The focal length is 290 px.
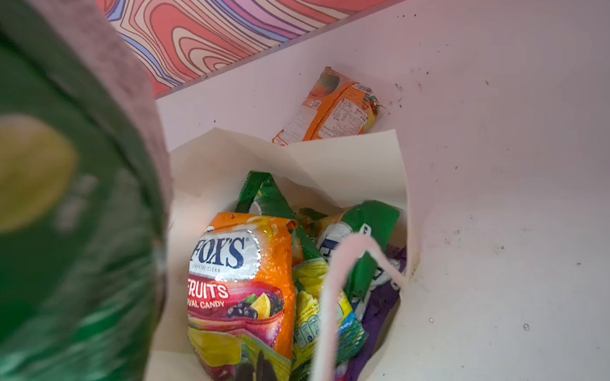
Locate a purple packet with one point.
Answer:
[379, 311]

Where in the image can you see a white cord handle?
(329,311)

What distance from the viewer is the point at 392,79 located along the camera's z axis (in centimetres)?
47.8

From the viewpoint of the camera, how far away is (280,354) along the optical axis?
183 mm

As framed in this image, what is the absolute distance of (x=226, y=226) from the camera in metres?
0.223

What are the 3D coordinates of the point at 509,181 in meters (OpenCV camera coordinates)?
(0.219, -0.007, 0.373)

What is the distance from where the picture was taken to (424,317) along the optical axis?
346 millimetres

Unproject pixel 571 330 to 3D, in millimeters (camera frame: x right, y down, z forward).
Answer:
(234, 120, 309)

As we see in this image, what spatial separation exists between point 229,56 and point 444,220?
53.3cm

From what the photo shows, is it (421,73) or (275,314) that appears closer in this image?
(275,314)

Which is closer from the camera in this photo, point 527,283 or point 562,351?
point 562,351

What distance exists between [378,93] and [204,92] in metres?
0.381

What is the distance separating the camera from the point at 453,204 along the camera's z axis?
0.382m

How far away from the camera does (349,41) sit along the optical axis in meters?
0.538

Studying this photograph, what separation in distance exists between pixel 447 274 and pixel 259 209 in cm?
23.3

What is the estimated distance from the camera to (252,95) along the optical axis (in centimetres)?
58.4

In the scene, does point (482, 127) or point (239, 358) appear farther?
point (482, 127)

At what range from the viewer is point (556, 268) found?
1.084 ft

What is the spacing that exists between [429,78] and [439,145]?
0.100m
